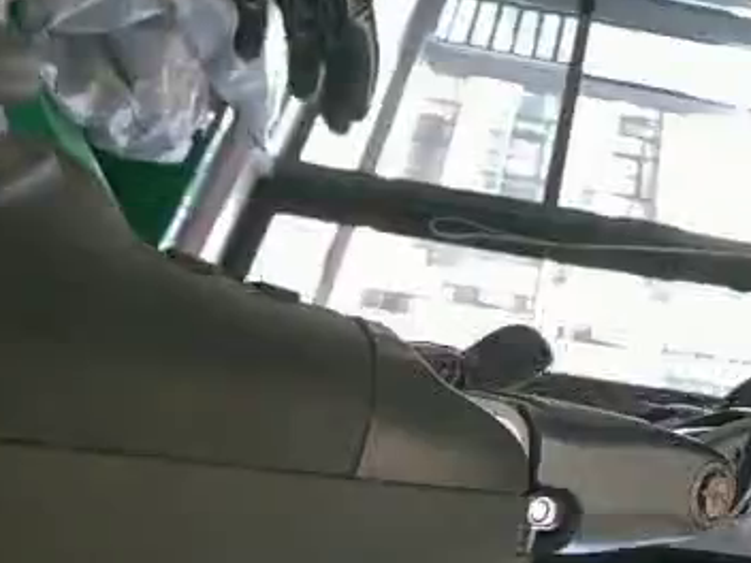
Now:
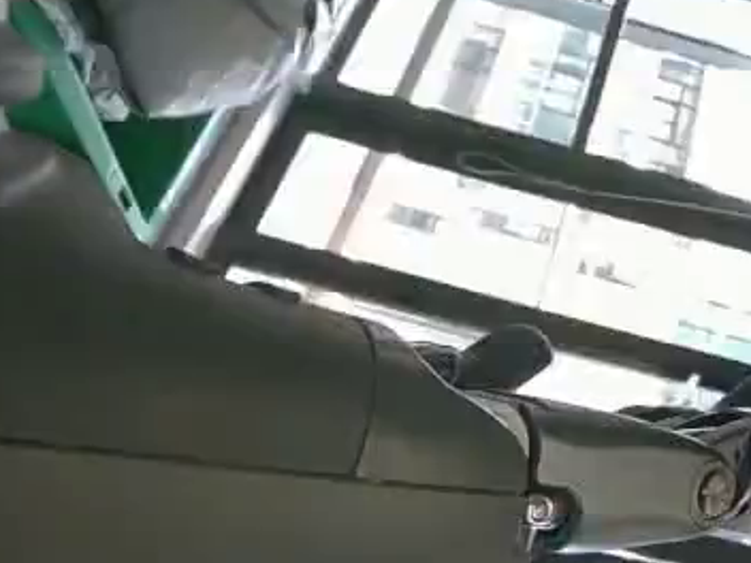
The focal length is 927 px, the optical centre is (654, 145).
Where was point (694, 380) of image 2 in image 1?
hidden
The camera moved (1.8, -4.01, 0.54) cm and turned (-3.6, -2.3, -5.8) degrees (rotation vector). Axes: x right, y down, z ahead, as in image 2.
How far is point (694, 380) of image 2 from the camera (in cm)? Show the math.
Same point in image 1: hidden, so can't triangulate
Estimated depth ≈ 267.5 cm
